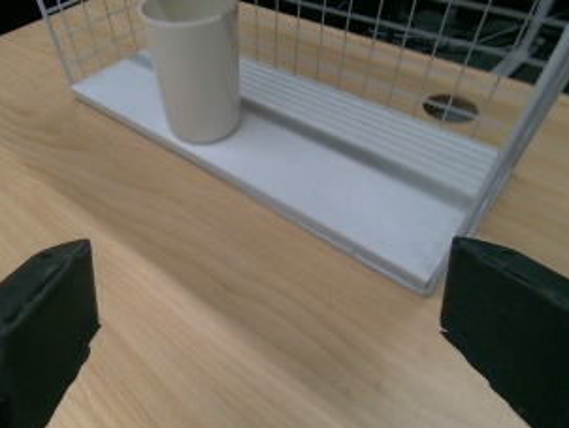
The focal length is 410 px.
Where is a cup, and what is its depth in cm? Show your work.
Position in the image: (195, 65)
Edge pixels: (155, 73), (238, 70)
Apparent size = sqrt((238 - 155)^2 + (73 - 70)^2) = 83 px
Actual size ≈ 6.2 cm
Depth = focal length * actual size / apparent size = 410 * 6.2 / 83 = 30.6 cm
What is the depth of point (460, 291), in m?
0.09
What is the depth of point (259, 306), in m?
0.26
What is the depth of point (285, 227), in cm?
30.5
